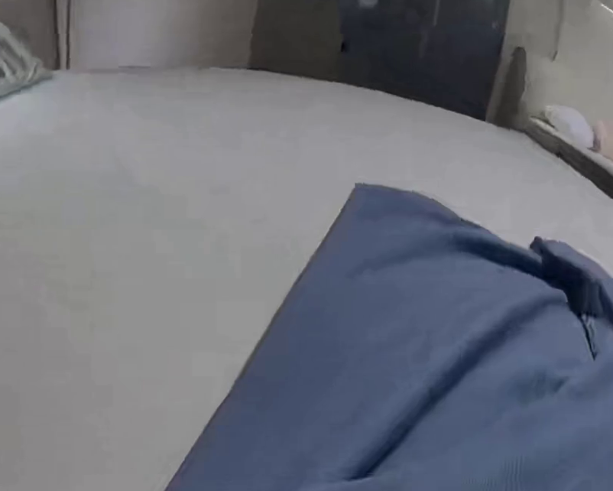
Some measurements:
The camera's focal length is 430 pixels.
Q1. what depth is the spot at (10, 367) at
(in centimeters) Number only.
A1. 17.3

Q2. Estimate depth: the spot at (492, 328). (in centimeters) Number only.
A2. 26.0

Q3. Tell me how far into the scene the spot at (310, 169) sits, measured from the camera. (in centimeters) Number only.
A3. 48.3

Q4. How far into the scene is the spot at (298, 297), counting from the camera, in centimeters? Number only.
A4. 26.6

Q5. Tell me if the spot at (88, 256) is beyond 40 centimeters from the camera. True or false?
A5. False

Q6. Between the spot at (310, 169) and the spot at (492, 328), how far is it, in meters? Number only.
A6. 0.279

